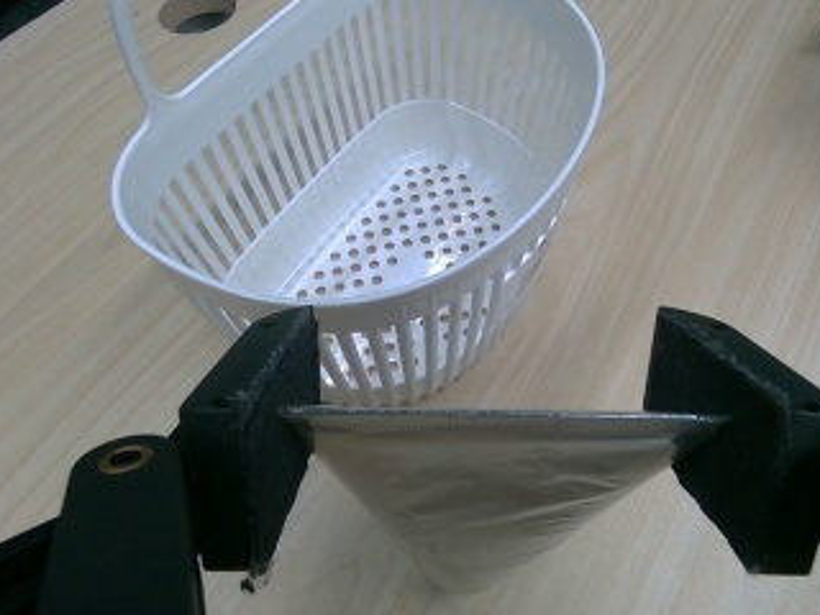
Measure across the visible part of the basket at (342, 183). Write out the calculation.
True size ~ 12.4 cm
Opposite edges: (114, 202), (565, 202)
Size in the image = 565 - 114 = 451 px
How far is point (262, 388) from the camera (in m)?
0.074
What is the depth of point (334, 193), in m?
0.255
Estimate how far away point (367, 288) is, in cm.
24.9
